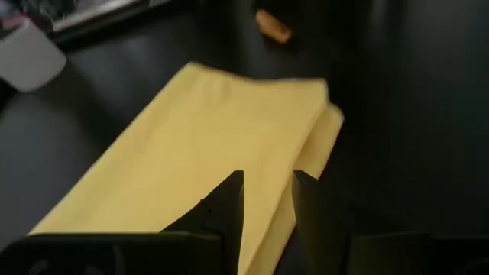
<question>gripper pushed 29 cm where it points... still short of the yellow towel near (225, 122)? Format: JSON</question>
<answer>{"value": false}</answer>
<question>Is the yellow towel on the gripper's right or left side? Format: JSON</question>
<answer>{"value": "left"}</answer>
